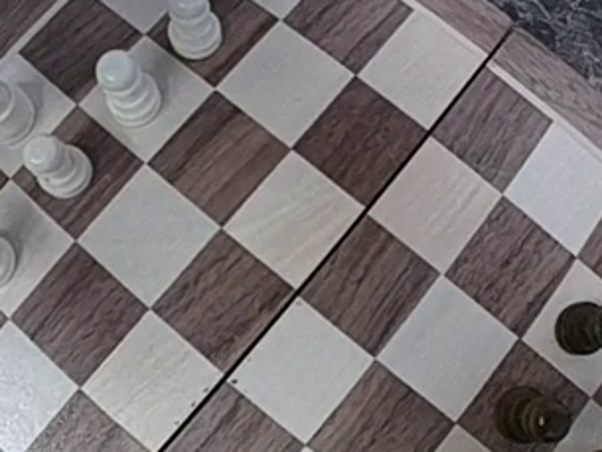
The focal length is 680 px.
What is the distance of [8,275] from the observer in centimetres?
18.4

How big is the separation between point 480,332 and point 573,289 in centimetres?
3.2

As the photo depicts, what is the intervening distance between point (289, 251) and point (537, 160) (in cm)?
8.1

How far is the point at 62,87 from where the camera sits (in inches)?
7.82

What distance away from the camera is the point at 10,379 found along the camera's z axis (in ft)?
0.592

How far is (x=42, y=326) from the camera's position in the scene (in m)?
0.184

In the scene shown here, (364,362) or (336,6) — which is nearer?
(364,362)

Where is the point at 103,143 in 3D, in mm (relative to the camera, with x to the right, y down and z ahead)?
(-59, -25, 196)

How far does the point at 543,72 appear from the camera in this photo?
204 mm

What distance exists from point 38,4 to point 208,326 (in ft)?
0.392

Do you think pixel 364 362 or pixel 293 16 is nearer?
pixel 364 362

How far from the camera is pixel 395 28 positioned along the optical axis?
205mm

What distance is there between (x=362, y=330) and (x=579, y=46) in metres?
0.139

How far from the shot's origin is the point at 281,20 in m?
0.205

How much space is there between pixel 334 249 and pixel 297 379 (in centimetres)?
3.8

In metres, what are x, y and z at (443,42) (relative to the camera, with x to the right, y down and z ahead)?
(0.045, -0.057, 0.205)

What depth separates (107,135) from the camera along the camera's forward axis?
0.644 ft

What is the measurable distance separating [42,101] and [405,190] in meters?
0.114

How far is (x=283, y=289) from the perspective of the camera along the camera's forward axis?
18.8 centimetres

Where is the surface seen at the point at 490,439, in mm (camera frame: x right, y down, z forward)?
(54, 61, 182)
